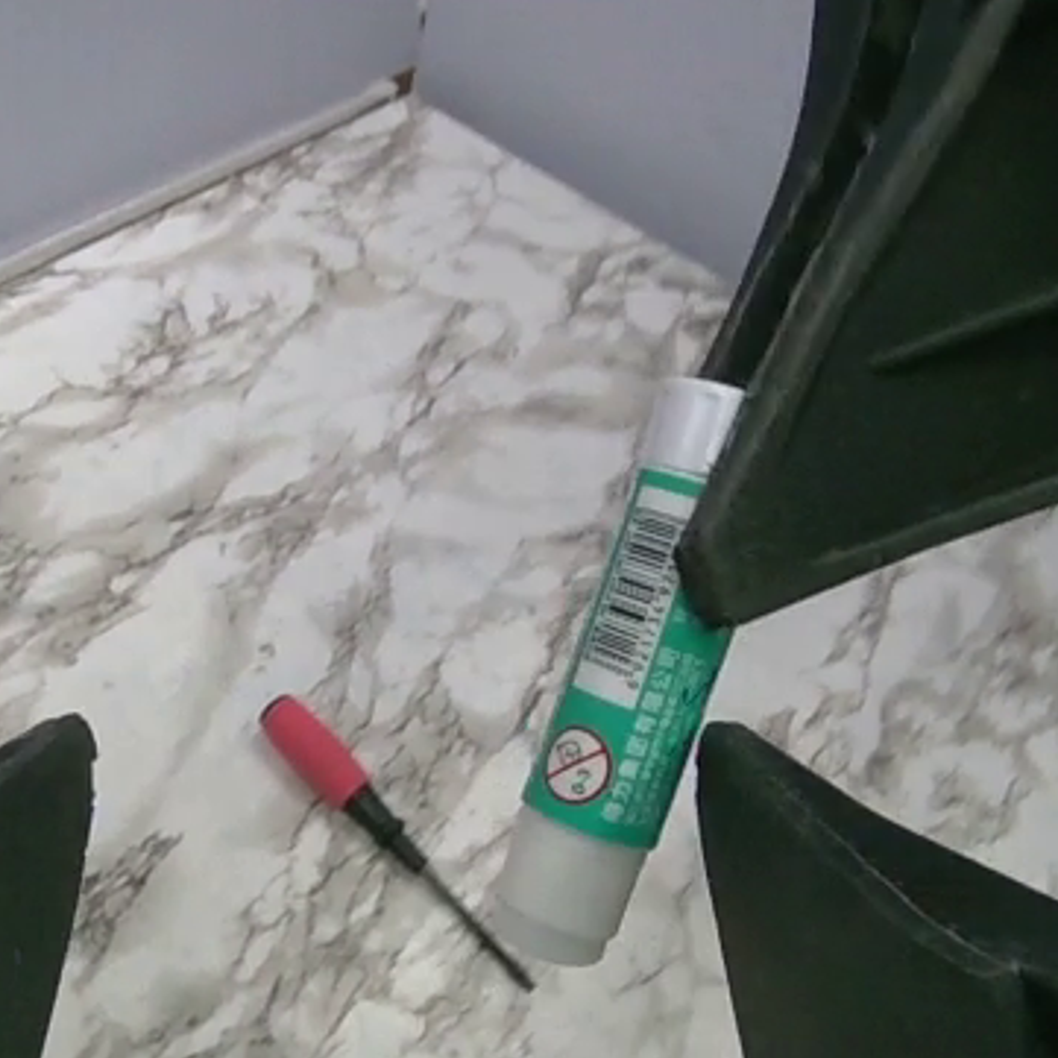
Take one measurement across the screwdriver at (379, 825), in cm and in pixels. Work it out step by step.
Physical size: about 16.1 cm
Edge pixels: (271, 704), (524, 988)
Apparent size = sqrt((524 - 271)^2 + (988 - 704)^2) = 380 px
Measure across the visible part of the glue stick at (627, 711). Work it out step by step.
Physical size: about 7.9 cm
Edge pixels: (543, 959), (737, 391)
Apparent size = sqrt((737 - 543)^2 + (959 - 391)^2) = 600 px
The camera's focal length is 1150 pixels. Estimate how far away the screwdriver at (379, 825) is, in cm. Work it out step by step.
Depth = focal length * physical size / apparent size = 1150 * 16.1 / 380 = 48.7 cm
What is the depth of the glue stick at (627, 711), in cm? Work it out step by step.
Depth = focal length * physical size / apparent size = 1150 * 7.9 / 600 = 15.1 cm
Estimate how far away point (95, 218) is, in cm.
72.6
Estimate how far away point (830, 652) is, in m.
0.61
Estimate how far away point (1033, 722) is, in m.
0.61
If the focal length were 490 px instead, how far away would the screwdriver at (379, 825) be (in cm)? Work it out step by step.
Depth = focal length * physical size / apparent size = 490 * 16.1 / 380 = 20.8 cm
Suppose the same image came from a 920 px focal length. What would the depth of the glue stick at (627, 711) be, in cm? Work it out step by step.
Depth = focal length * physical size / apparent size = 920 * 7.9 / 600 = 12.1 cm
